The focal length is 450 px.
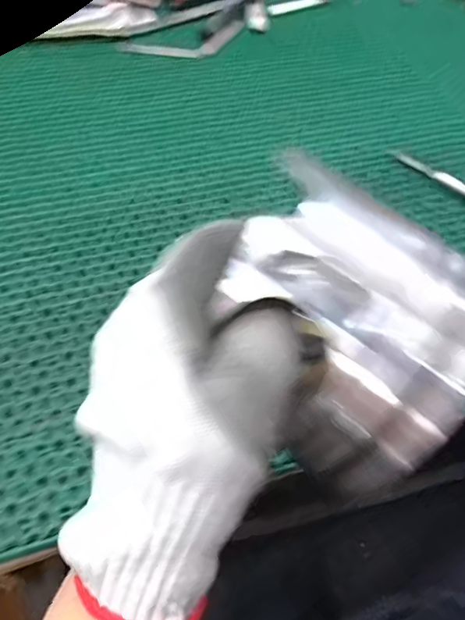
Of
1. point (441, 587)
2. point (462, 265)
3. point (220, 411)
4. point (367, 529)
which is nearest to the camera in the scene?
point (220, 411)

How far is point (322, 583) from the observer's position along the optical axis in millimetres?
420

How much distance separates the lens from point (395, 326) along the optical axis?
0.174 meters

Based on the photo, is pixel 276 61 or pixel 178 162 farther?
pixel 276 61

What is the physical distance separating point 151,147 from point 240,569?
0.419 metres

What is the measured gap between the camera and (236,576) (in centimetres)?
41.6

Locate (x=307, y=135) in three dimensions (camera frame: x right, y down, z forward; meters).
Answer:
(0.081, -0.187, 0.481)

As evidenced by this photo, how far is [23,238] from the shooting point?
14.89 inches

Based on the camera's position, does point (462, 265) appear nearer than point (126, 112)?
Yes

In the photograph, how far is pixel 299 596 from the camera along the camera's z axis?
0.412 meters

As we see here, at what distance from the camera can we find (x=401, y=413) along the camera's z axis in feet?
0.554

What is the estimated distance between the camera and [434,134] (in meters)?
0.487

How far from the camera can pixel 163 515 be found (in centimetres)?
13.7

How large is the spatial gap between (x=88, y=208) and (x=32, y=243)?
5.9 centimetres

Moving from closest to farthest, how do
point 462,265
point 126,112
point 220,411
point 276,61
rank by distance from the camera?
point 220,411
point 462,265
point 126,112
point 276,61

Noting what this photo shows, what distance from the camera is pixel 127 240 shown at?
38.3 cm

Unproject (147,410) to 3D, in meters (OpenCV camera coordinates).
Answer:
(-0.026, 0.031, 0.139)

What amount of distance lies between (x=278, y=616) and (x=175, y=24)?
674 millimetres

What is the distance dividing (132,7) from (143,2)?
4.0cm

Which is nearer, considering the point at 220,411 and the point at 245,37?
the point at 220,411

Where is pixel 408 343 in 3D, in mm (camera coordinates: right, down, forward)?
(68, 13, 173)

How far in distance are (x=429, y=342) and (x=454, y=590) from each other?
34.6 cm

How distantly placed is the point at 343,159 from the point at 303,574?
1.335 feet
